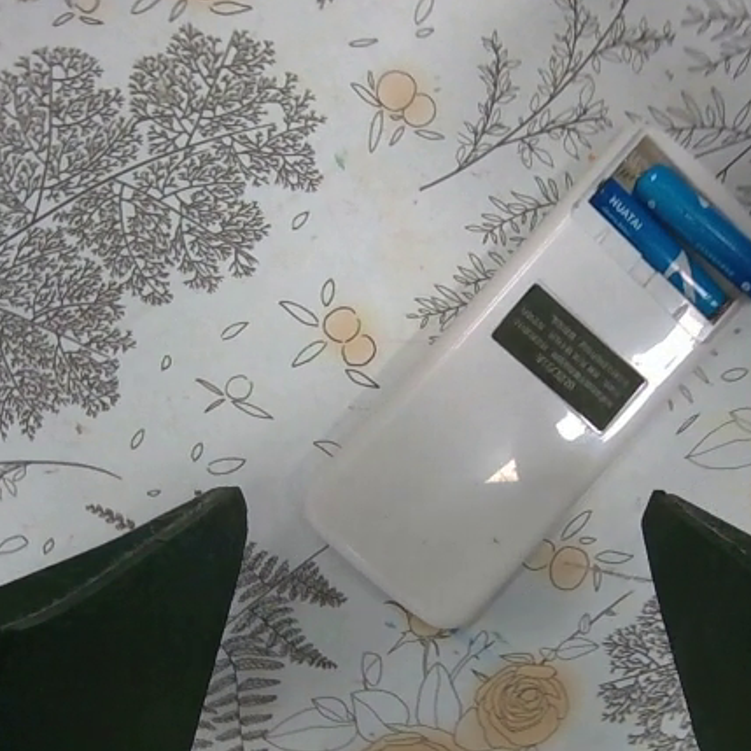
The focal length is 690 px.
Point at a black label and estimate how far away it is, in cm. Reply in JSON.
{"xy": [541, 335], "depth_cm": 16.6}
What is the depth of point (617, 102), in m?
0.178
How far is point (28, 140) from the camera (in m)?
0.167
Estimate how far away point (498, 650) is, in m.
0.194
